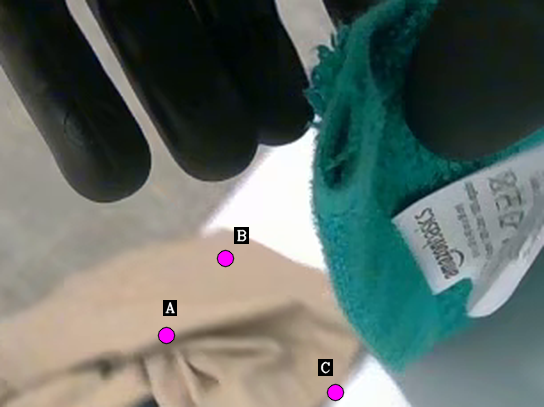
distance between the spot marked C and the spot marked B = 14 cm
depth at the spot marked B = 52 cm
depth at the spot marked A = 44 cm
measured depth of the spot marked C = 42 cm
